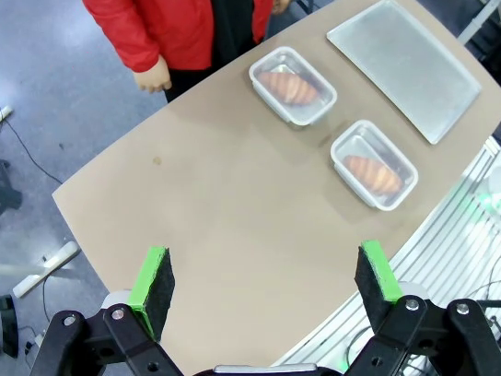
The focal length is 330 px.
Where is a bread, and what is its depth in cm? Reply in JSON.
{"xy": [288, 88], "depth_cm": 79.4}
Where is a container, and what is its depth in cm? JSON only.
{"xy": [364, 141], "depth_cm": 76.3}
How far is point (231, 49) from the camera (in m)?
0.791
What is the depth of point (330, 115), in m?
0.783
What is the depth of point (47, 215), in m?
1.474
